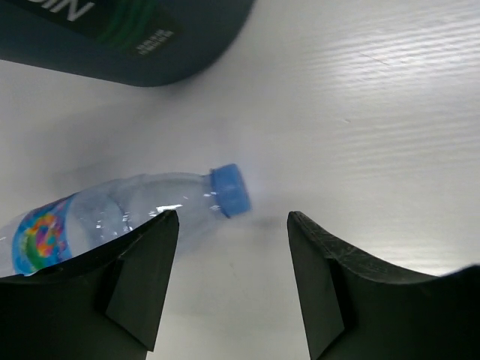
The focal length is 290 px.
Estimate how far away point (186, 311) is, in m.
0.225
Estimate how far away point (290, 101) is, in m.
0.185
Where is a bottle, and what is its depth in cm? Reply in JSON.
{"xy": [61, 230], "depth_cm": 16.8}
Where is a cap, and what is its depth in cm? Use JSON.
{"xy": [227, 183], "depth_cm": 17.6}
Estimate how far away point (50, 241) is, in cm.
16.6
